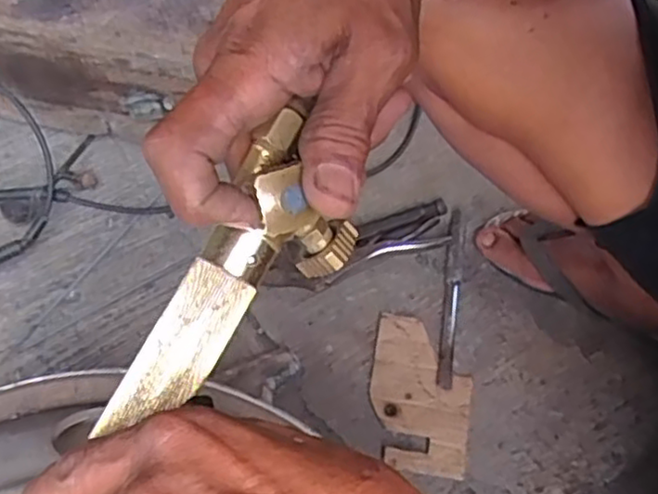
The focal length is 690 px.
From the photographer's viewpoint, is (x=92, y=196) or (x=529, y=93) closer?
(x=529, y=93)

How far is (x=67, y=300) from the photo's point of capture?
682 mm

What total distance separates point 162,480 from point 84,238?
577 mm

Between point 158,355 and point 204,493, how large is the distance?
0.250ft

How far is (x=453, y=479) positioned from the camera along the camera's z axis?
1.955 feet

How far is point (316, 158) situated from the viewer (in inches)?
9.57

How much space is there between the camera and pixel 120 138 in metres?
0.790

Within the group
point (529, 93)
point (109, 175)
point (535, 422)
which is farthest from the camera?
point (109, 175)

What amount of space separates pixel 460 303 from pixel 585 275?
121 millimetres

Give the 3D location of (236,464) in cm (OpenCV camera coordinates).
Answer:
(-2.7, 6.3, 19.9)

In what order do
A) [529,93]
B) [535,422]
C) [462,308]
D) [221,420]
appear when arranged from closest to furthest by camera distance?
[221,420] < [529,93] < [535,422] < [462,308]

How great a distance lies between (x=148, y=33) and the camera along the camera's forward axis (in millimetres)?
668

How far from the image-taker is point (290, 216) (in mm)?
244

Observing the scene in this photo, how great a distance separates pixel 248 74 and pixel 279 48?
1.4 cm

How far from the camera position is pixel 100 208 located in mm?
725

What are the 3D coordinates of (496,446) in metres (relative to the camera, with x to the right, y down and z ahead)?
(0.150, 0.177, 0.617)

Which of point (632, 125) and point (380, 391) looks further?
point (380, 391)

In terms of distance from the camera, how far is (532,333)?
68.3cm

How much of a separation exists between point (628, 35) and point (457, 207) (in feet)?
1.156

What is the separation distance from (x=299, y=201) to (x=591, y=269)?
0.483m

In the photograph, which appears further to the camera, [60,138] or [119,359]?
[60,138]

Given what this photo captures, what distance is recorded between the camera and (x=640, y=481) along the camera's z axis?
1.990 ft

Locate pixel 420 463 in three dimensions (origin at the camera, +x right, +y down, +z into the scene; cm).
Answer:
(7.9, 18.7, 59.9)
